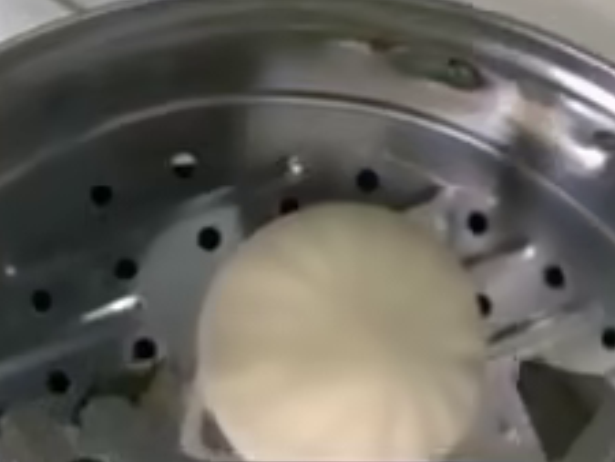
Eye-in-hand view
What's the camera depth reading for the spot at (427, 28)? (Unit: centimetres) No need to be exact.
21 centimeters
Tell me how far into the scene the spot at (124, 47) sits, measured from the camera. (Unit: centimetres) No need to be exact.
20 centimeters
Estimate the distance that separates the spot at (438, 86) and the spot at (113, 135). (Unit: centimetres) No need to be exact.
9 centimeters
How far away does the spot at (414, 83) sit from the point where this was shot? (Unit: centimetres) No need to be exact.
24 centimeters
